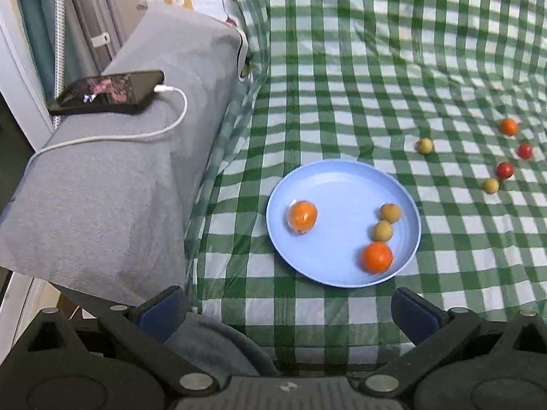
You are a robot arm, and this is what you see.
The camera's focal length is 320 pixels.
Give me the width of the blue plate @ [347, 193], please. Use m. Approximately 0.195 metres.
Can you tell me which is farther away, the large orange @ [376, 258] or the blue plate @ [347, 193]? the blue plate
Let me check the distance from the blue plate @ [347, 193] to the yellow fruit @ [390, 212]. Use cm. 6.6 centimetres
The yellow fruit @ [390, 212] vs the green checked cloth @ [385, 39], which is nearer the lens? The yellow fruit is closer to the camera.
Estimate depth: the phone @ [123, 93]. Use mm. Close to 312 millimetres.
